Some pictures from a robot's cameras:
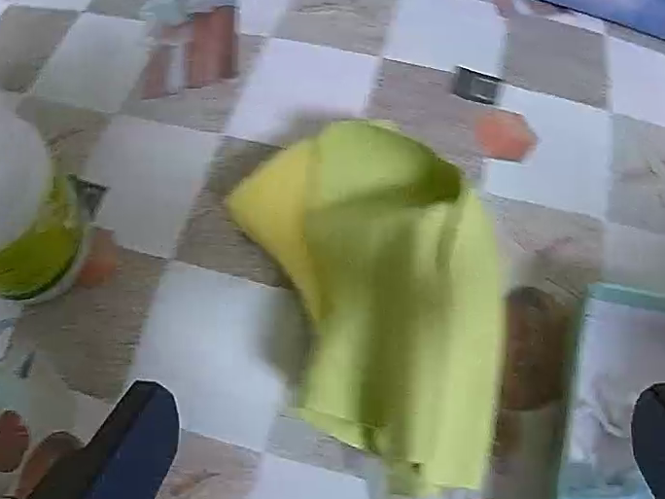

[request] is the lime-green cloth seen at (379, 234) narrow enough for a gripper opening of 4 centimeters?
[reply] No.
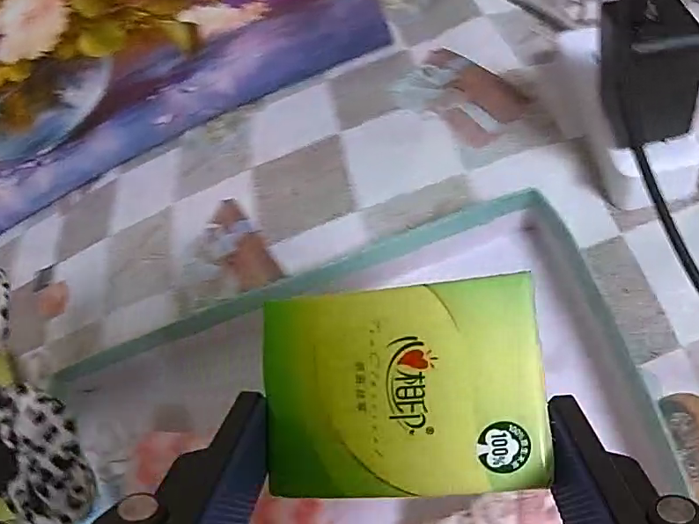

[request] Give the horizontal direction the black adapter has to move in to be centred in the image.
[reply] left
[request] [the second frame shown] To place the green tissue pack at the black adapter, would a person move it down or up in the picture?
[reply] up
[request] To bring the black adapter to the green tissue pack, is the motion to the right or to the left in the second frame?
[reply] left
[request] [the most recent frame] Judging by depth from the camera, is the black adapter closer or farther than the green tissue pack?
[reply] farther
